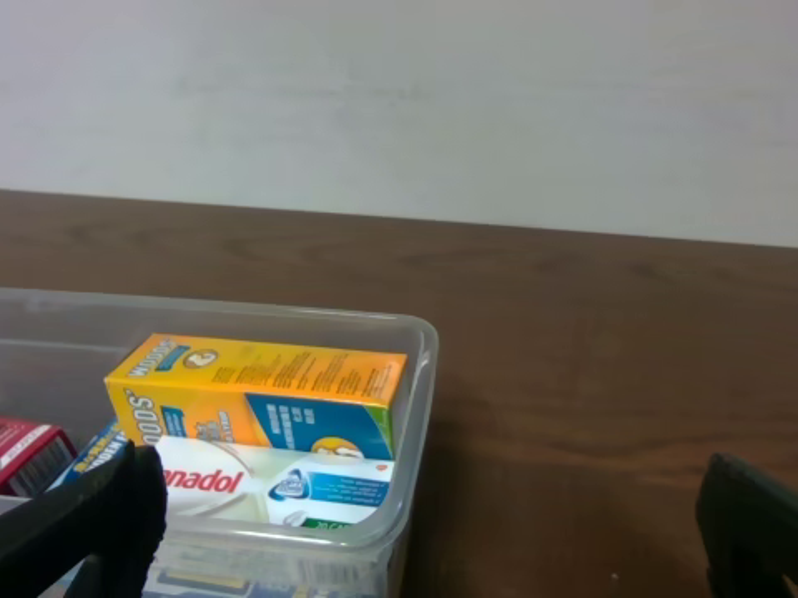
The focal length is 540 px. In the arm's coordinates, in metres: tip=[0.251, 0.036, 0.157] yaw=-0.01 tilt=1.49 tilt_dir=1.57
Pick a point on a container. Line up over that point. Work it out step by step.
Container: at (12, 351)
Going straight down, the gripper lands: below the picture
Error right in the picture ≈ -0.250 m
Error up in the picture ≈ 0.188 m
Picture right, in the arm's axes = (cos(yaw), sin(yaw)) = (cos(-0.01), sin(-0.01)) = (1.000, -0.010)
Picture up, in the arm's axes = (-sin(yaw), cos(yaw)) = (0.010, 1.000)
Move = error right × picture right + error up × picture up = -0.250 × (1.000, -0.010) + 0.188 × (0.010, 1.000) = (-0.248, 0.191) m
Goal = tip + move = (0.251, 0.036) + (-0.248, 0.191) = (0.003, 0.227) m
Distance to move = √((-0.248)² + 0.191²) = 0.313 m
Lined up to begin with (within 0.02 m)? 0.313 ≥ 0.02, so no
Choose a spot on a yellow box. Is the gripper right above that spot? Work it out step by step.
Yellow box: at (296, 397)
Going straight down, the gripper lands: below the picture
Error right in the picture ≈ -0.064 m
Error up in the picture ≈ 0.119 m
Picture right, in the arm's axes = (cos(yaw), sin(yaw)) = (cos(-0.01), sin(-0.01)) = (1.000, -0.010)
Picture up, in the arm's axes = (-sin(yaw), cos(yaw)) = (0.010, 1.000)
Move = error right × picture right + error up × picture up = -0.064 × (1.000, -0.010) + 0.119 × (0.010, 1.000) = (-0.063, 0.120) m
Goal = tip + move = (0.251, 0.036) + (-0.063, 0.120) = (0.188, 0.156) m
Distance to move = √((-0.063)² + 0.120²) = 0.136 m
Lined up (within 0.02 m)? 0.136 ≥ 0.02, so no
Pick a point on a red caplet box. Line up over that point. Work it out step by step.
Red caplet box: at (24, 455)
Going straight down, the gripper lands: below the picture
Error right in the picture ≈ -0.200 m
Error up in the picture ≈ 0.118 m
Picture right, in the arm's axes = (cos(yaw), sin(yaw)) = (cos(-0.01), sin(-0.01)) = (1.000, -0.010)
Picture up, in the arm's axes = (-sin(yaw), cos(yaw)) = (0.010, 1.000)
Move = error right × picture right + error up × picture up = -0.200 × (1.000, -0.010) + 0.118 × (0.010, 1.000) = (-0.199, 0.120) m
Goal = tip + move = (0.251, 0.036) + (-0.199, 0.120) = (0.052, 0.156) m
Distance to move = √((-0.199)² + 0.120²) = 0.232 m
Lined up to begin with (within 0.02 m)? 0.232 ≥ 0.02, so no
